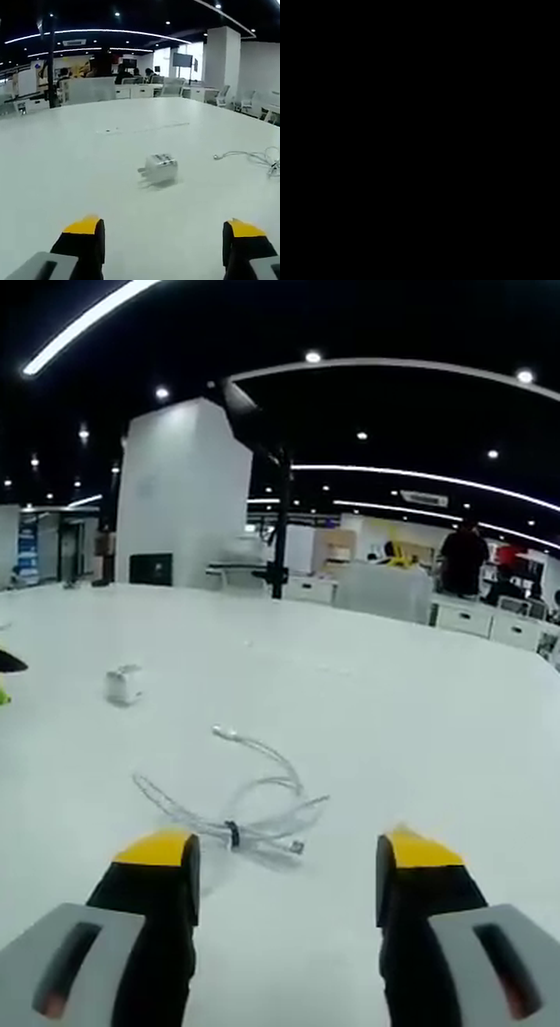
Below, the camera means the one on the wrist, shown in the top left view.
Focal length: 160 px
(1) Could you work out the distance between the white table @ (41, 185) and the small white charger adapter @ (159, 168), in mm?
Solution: approx. 192 millimeters
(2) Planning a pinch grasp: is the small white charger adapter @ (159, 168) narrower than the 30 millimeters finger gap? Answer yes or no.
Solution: no
